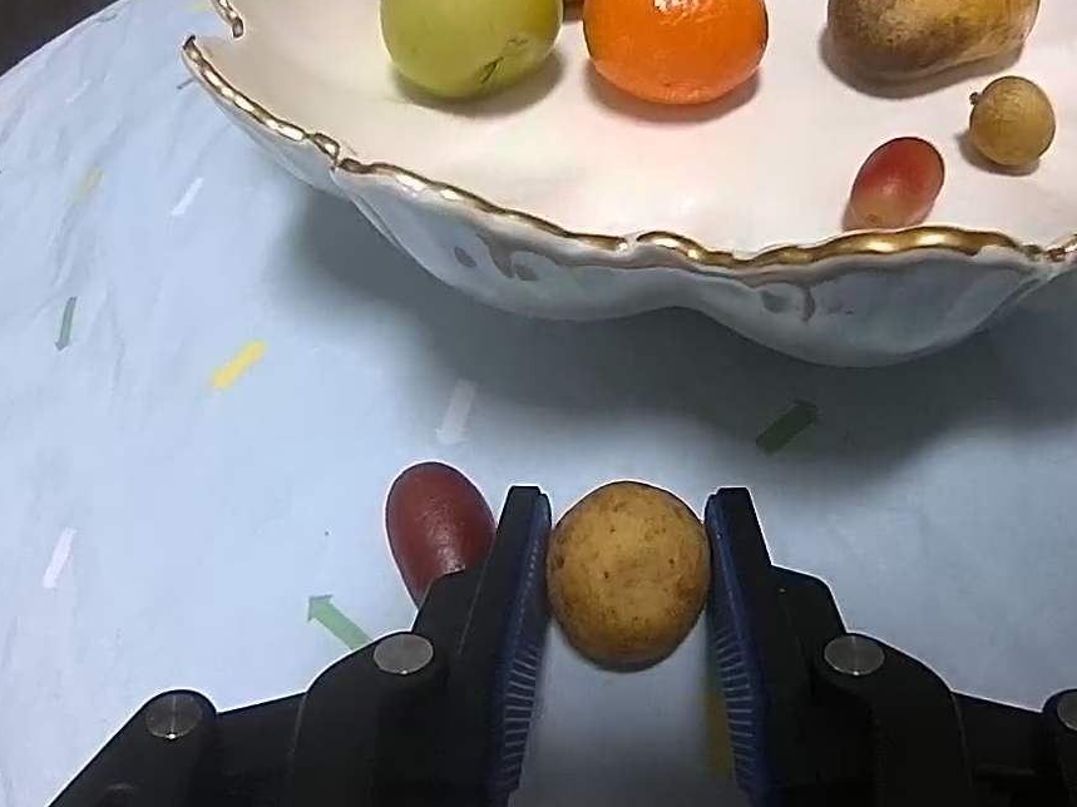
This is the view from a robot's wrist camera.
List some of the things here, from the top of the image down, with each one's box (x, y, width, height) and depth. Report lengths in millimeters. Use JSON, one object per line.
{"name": "red grape", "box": [846, 137, 98, 92], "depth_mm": 153}
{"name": "red grape", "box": [385, 461, 109, 143], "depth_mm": 119}

